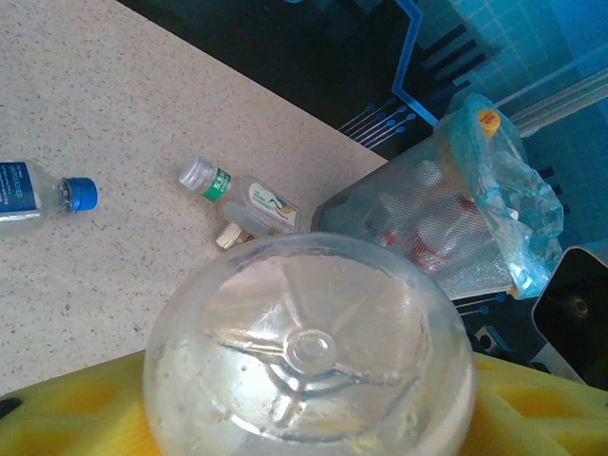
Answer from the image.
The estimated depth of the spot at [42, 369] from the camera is 30 centimetres.
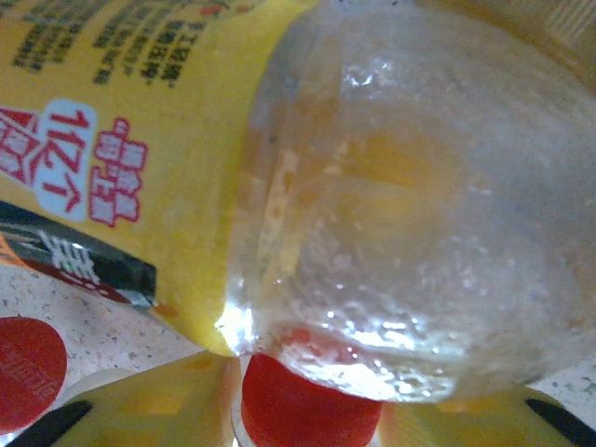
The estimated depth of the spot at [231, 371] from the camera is 8 centimetres.
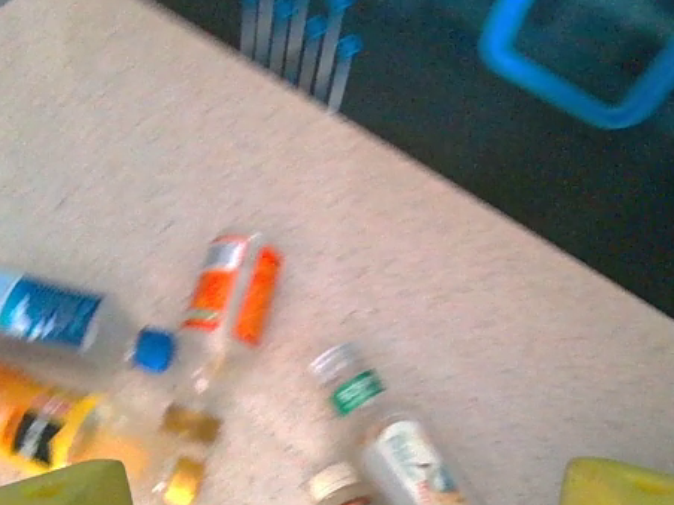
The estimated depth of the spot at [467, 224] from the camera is 57 centimetres.
